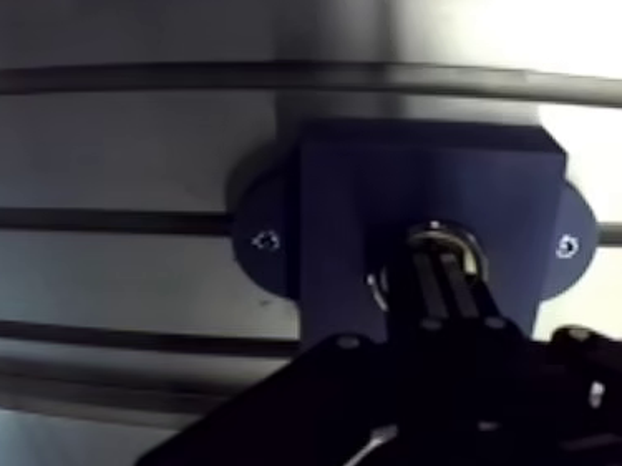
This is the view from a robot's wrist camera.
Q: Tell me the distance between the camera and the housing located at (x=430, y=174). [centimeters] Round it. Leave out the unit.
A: 17
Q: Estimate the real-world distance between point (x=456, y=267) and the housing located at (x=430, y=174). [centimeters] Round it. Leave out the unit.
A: 3
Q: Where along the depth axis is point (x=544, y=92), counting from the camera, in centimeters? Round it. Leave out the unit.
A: 19
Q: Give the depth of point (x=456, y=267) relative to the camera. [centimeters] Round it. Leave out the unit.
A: 17
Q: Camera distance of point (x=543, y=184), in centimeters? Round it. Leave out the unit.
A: 17
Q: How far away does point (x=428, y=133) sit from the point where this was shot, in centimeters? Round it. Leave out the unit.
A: 18
